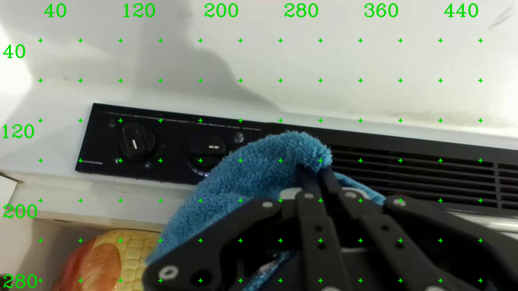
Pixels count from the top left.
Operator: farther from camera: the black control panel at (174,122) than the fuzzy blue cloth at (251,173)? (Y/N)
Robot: Y
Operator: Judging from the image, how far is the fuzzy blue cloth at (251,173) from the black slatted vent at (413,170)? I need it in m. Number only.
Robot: 0.121
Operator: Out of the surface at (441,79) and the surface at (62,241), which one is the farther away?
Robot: surface at (62,241)
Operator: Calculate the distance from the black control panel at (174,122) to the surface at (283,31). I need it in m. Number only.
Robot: 0.100
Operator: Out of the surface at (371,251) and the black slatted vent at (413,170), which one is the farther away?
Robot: black slatted vent at (413,170)
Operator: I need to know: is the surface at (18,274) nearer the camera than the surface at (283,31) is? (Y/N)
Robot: N
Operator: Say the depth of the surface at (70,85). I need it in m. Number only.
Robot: 0.223
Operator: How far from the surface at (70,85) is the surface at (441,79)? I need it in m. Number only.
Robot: 0.262
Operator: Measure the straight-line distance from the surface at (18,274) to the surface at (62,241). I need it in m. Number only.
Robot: 0.051
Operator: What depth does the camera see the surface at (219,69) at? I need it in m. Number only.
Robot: 0.201
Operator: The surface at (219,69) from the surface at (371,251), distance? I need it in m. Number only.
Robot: 0.151
